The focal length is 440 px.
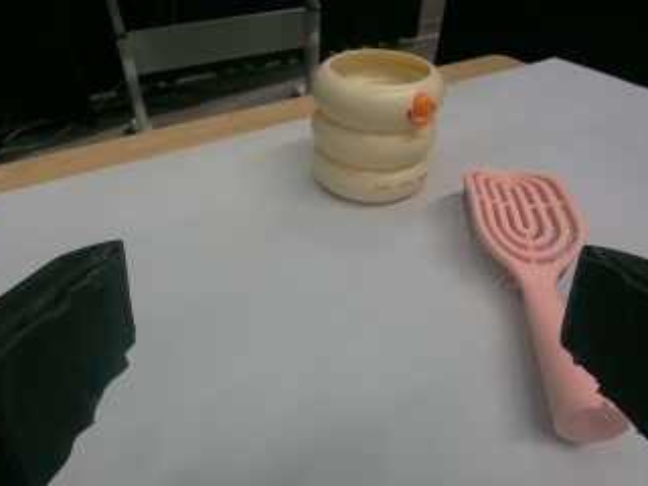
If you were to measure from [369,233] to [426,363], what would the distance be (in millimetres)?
118

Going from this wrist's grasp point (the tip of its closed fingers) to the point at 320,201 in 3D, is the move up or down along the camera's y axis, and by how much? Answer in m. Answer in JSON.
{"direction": "up", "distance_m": 0.043}

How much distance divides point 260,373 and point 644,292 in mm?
203

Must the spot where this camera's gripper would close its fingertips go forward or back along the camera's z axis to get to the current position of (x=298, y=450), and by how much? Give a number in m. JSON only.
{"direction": "forward", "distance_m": 0.101}

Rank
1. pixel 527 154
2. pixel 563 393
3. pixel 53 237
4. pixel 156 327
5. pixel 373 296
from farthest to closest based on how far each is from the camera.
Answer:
pixel 527 154, pixel 53 237, pixel 373 296, pixel 156 327, pixel 563 393

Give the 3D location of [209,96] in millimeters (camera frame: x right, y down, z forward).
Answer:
(-532, -680, 2016)

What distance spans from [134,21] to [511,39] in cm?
129.2

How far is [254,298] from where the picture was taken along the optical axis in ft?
0.944

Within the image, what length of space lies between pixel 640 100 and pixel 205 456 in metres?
0.619

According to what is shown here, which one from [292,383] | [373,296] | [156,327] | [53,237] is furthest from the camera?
[53,237]

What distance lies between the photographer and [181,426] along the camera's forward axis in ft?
0.726

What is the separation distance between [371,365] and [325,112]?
0.191m

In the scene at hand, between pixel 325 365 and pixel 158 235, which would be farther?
pixel 158 235

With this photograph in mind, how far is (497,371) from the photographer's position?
25.3 cm

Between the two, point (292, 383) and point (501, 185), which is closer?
point (292, 383)

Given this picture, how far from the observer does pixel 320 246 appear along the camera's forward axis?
0.329m

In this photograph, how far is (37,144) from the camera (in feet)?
5.359

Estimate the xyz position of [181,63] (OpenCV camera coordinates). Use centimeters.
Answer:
(-54.7, -68.4, 165.4)

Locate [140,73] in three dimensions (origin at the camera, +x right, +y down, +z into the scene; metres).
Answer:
(-0.683, -0.629, 1.605)

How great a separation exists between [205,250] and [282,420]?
0.474 feet

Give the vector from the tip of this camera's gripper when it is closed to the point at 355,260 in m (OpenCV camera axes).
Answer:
(0.017, 0.005, 0.205)

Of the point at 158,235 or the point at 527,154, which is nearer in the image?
the point at 158,235

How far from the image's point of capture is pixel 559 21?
1.060 metres

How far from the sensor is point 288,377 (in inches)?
9.65

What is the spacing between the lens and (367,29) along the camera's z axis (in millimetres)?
2280

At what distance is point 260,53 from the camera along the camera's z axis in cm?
178.7

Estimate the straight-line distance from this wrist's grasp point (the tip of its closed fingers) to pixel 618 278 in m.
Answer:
0.058
